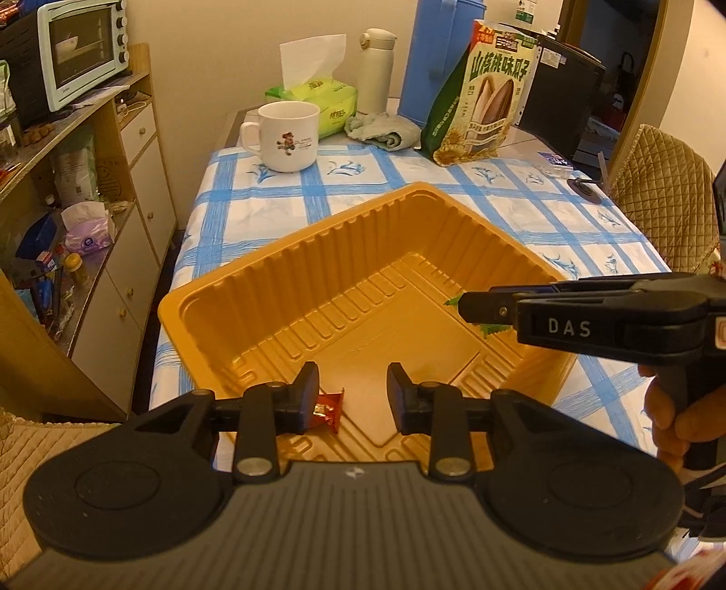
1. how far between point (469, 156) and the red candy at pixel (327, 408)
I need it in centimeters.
~49.1 cm.
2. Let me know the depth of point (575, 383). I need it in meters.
~0.258 m.
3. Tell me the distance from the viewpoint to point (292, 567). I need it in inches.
~1.4 in.
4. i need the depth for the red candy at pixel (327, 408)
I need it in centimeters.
~21.2 cm.
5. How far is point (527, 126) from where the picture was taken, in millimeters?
~898 mm.
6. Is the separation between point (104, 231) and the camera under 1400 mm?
Yes.
